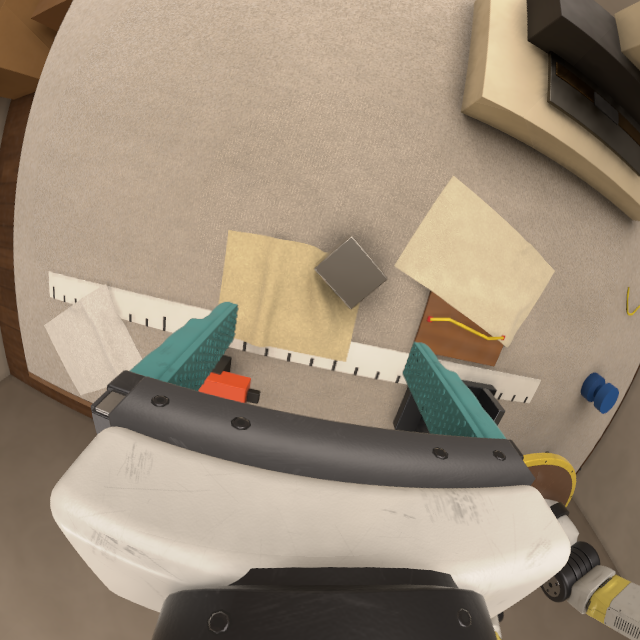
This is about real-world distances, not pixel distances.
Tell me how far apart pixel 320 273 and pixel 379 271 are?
3.24 inches

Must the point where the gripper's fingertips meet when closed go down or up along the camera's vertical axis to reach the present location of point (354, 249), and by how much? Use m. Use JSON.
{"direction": "up", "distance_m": 0.109}

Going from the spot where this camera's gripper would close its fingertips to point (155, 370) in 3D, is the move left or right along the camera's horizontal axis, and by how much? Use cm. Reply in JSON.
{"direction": "left", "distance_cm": 5.8}

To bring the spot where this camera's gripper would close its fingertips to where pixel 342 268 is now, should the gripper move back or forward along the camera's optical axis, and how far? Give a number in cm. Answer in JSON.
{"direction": "forward", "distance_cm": 22.5}

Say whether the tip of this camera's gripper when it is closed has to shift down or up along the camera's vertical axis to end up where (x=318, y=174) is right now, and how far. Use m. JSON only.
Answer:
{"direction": "up", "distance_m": 0.231}

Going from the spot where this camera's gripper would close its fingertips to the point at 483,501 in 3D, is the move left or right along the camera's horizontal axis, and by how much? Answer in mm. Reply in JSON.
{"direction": "right", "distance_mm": 34}

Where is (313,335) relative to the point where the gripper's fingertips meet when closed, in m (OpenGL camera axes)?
(-0.013, -0.012, -0.307)

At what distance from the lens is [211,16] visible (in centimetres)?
31.1

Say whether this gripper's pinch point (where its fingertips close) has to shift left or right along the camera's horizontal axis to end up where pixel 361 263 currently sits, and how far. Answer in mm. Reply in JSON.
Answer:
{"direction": "right", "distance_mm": 55}

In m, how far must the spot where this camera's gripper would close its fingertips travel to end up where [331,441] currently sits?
0.120

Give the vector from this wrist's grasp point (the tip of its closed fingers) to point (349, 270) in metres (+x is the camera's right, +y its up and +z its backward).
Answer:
(0.038, 0.081, -0.226)

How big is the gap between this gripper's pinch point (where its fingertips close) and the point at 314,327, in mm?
303

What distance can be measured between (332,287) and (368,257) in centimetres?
6.5

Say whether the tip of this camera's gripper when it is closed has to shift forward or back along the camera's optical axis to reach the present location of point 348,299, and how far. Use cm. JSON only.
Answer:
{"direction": "forward", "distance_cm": 23.9}

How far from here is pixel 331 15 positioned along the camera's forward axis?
12.44 inches

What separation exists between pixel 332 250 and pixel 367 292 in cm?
7.8

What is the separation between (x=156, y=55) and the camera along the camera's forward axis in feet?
1.098

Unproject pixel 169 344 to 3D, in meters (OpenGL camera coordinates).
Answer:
(-0.061, -0.010, -0.111)

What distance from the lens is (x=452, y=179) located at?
406 mm

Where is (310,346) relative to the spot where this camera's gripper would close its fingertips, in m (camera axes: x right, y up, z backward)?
(-0.018, -0.031, -0.315)
